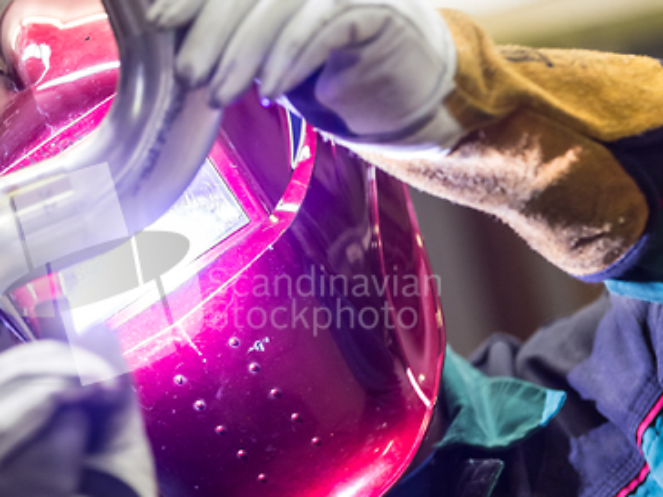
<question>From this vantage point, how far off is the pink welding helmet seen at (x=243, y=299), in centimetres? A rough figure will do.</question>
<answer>84 centimetres</answer>
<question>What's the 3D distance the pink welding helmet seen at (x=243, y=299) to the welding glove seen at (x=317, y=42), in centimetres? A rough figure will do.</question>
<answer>21 centimetres</answer>
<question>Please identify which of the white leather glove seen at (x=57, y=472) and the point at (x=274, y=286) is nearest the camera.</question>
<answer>The white leather glove seen at (x=57, y=472)</answer>
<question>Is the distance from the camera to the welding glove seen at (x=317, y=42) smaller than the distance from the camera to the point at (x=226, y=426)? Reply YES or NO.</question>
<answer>YES</answer>
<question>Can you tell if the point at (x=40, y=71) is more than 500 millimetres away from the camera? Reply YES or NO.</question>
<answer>YES</answer>
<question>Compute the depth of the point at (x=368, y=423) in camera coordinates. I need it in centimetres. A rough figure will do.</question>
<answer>86 centimetres</answer>
